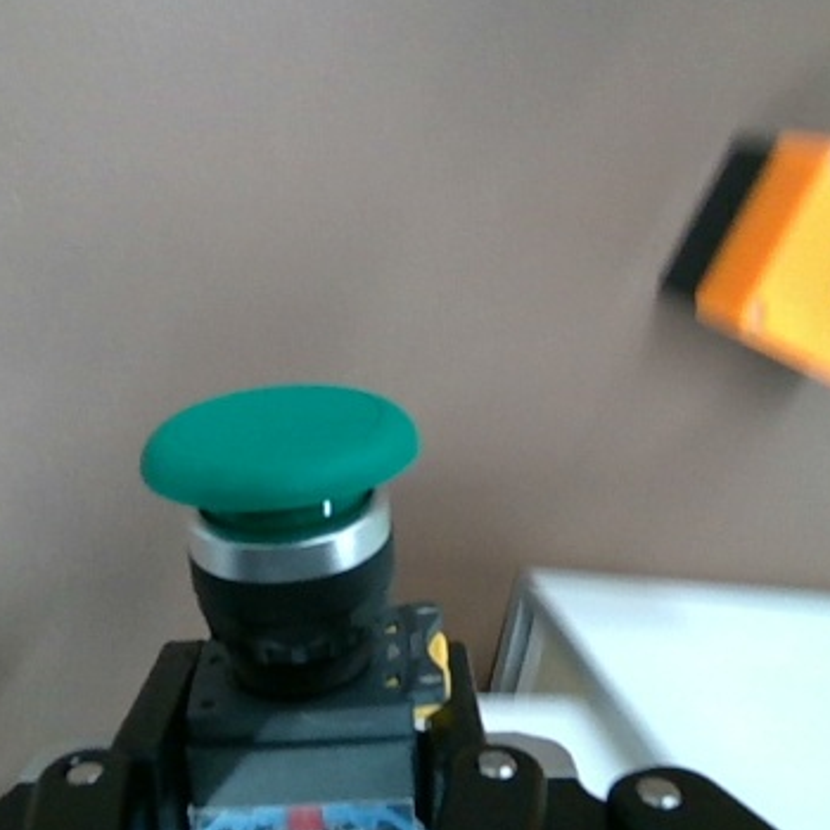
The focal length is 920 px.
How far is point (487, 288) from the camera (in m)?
0.377
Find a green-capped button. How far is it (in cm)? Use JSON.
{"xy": [276, 447], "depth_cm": 13.0}
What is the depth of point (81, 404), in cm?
35.9
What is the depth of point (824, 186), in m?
0.326
